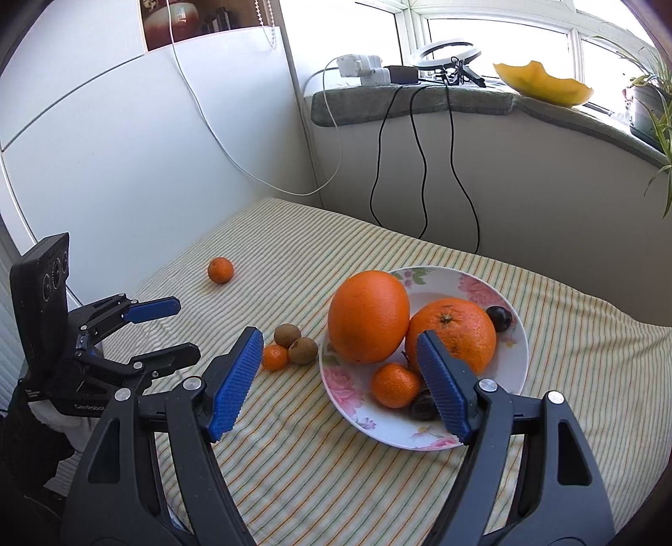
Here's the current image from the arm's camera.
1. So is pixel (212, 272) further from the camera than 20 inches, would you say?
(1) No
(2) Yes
1
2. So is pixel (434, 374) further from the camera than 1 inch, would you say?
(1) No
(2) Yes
2
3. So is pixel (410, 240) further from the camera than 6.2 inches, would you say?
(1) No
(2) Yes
2
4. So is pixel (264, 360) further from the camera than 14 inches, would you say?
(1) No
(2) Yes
1
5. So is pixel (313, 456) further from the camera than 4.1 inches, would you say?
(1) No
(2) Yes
2
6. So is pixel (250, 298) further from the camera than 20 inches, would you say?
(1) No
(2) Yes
1
